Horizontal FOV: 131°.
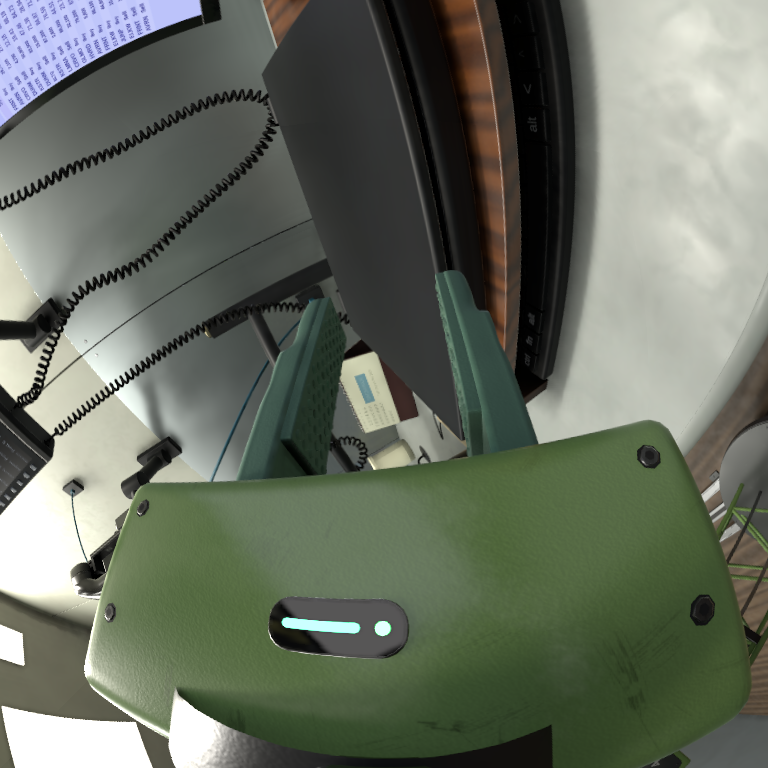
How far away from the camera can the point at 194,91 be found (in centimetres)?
34.9

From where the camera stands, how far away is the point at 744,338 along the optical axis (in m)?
0.104

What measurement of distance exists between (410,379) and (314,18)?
0.295 metres

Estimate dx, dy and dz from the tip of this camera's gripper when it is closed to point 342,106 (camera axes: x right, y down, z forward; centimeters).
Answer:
(-2.6, -12.0, 0.5)

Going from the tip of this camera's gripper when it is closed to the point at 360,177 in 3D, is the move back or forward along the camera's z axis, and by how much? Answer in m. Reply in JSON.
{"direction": "forward", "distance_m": 0.040}

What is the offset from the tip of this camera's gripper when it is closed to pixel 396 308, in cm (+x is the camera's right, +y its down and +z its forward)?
(0.8, -1.8, 10.9)

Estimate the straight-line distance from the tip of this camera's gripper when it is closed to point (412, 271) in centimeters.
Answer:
6.2

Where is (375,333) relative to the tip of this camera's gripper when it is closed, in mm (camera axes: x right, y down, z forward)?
(-10, -13, 199)

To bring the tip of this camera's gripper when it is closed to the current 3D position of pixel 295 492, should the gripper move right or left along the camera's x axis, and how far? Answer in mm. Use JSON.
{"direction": "left", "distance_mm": 16}

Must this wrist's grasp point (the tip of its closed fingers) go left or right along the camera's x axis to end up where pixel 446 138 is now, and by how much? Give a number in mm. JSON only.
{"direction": "right", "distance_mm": 27}

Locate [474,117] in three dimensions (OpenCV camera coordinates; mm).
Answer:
(43, -126, 121)

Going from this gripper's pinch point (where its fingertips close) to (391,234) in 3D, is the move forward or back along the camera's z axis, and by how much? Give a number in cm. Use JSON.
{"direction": "forward", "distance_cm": 4.9}

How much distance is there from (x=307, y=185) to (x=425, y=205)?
0.640 ft

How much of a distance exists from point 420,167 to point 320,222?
203 mm

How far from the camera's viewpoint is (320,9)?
3.74 inches

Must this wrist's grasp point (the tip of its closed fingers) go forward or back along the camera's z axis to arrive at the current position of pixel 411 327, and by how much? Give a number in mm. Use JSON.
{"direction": "forward", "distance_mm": 102}

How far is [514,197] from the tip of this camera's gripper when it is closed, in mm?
84

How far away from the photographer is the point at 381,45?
91 mm

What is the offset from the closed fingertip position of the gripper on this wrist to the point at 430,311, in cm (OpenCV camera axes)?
(2.6, -0.6, 6.0)

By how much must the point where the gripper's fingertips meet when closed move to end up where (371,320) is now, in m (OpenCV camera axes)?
(-0.014, -0.024, 0.188)
